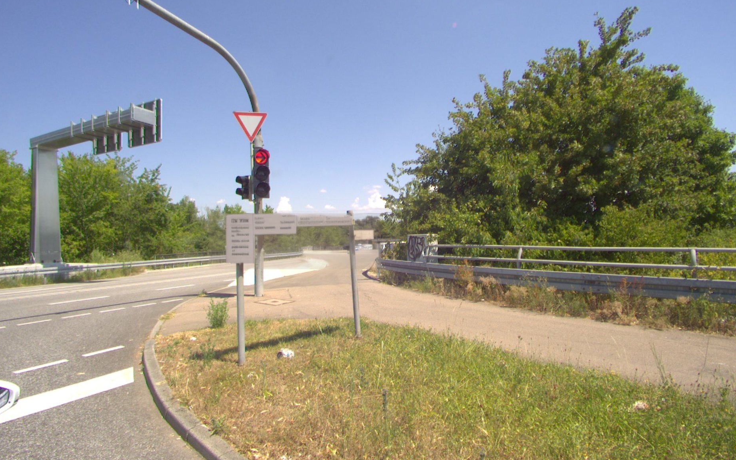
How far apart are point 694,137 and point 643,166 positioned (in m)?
3.51

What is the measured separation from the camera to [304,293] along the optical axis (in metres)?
9.68

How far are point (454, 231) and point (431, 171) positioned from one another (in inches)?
94.4

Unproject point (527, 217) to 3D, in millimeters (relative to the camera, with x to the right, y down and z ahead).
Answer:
(3305, -246, 8095)

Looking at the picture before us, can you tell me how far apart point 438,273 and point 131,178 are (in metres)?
29.8

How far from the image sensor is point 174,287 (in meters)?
13.1

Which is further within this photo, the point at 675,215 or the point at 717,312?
the point at 675,215

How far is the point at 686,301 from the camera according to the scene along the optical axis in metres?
5.58

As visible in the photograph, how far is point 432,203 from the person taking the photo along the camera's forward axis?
39.3ft

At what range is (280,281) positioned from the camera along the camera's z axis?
1302 centimetres

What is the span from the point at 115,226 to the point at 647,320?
109 ft

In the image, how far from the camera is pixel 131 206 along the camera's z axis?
32.0 m

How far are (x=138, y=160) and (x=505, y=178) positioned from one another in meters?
36.2

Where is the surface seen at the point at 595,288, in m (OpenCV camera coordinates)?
(3.79, 0.95, 6.50)

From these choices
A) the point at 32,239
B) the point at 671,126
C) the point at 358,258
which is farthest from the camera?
the point at 32,239

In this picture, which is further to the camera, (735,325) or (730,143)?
(730,143)

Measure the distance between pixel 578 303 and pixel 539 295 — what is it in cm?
63

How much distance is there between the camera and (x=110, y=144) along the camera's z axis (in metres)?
21.2

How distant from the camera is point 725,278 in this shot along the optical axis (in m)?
6.42

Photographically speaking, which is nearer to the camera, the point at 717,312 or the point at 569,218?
the point at 717,312

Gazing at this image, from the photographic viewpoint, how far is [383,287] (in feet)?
33.4

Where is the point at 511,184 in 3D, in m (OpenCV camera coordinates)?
(3.15, -0.95, 8.61)

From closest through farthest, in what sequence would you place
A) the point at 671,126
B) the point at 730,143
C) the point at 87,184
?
the point at 671,126 < the point at 730,143 < the point at 87,184
